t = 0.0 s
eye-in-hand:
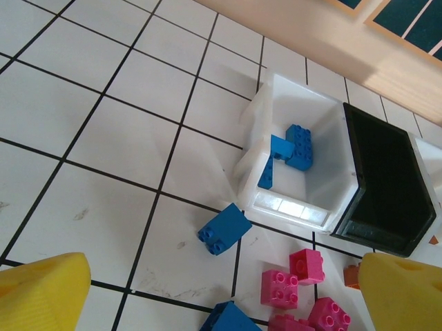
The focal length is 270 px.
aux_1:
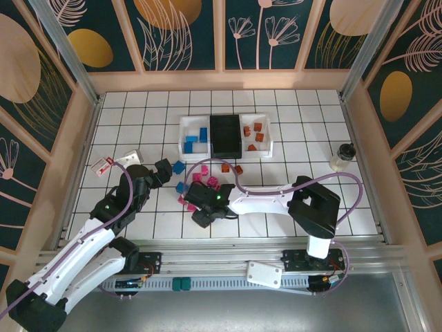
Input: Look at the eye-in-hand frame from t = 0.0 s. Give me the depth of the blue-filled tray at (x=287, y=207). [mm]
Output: 298 millimeters
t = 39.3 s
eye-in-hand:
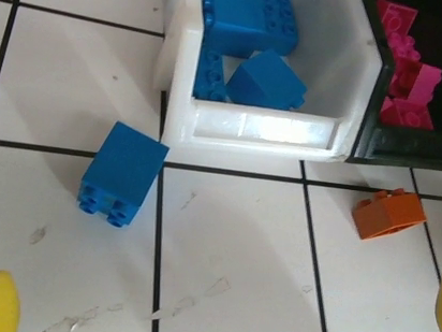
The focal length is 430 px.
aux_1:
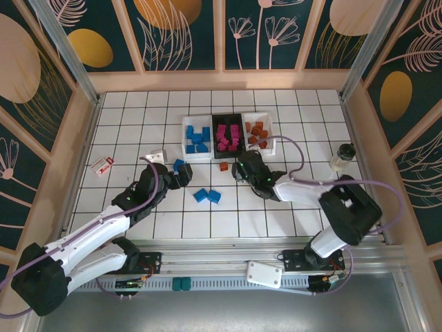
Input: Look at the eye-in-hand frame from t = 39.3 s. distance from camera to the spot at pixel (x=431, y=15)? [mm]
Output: 350 millimeters
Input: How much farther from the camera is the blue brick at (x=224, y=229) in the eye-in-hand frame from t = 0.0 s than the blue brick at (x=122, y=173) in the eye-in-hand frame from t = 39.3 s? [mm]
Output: 53 millimeters
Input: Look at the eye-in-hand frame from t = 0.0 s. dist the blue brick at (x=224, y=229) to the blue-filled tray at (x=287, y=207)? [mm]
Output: 78 millimeters
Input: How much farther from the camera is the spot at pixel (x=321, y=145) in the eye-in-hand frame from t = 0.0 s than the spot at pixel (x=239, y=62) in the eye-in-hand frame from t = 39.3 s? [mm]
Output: 65 millimeters
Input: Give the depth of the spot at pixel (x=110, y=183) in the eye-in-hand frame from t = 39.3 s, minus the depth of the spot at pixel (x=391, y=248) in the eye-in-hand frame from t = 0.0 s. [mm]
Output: -132 millimeters
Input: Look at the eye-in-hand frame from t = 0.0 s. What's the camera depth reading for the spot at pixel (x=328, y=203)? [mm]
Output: 324 millimeters
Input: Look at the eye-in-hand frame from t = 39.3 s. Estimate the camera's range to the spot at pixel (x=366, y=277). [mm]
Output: 277 millimeters
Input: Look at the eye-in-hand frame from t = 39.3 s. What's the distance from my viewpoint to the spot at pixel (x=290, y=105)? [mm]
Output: 279 millimeters
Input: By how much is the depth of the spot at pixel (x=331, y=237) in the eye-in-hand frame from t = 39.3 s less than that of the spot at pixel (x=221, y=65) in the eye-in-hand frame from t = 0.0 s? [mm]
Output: 161 millimeters
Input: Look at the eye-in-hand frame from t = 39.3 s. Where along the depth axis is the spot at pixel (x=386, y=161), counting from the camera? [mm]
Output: 282 millimeters
